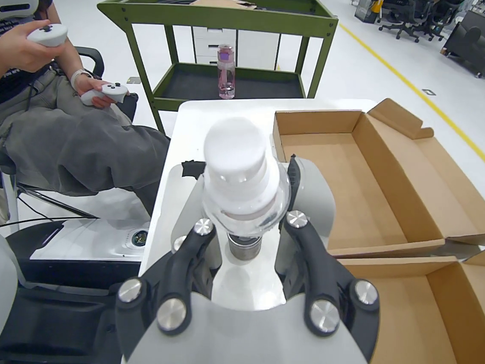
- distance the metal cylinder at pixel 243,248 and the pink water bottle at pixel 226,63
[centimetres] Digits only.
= 78.1
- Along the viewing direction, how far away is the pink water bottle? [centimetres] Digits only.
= 81.9
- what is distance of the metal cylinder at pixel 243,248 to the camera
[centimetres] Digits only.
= 27.9
